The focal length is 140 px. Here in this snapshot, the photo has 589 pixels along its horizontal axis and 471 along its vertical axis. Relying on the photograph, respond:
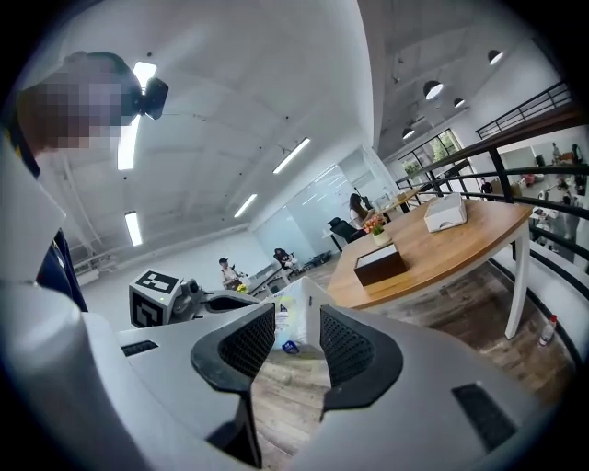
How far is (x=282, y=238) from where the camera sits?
5092 millimetres

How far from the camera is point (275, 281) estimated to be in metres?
4.06

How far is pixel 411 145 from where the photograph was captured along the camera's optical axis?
12.861ft

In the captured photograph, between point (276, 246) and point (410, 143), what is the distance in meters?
6.68

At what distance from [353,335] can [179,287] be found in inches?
9.04

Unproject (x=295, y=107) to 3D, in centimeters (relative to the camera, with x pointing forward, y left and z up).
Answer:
(248.9, 0.6, 291.3)

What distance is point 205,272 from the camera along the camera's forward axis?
401.6 cm

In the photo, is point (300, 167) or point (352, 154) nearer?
point (352, 154)

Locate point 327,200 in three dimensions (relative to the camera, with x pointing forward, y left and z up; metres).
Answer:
(4.036, -0.929, 1.062)

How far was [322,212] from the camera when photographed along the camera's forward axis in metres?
4.21

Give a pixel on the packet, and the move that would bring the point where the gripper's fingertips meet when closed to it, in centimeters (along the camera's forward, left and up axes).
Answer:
(287, 325), offset (3.3, 0.3, -4.8)

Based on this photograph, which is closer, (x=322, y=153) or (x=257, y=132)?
(x=257, y=132)

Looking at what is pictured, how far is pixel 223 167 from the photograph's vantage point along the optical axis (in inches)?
127.34

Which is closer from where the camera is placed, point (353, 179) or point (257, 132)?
point (257, 132)

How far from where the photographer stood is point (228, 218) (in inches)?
200.53

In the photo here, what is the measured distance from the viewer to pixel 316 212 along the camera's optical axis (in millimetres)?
4298

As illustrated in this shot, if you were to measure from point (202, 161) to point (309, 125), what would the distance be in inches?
113.38

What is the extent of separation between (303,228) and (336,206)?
4.328 feet
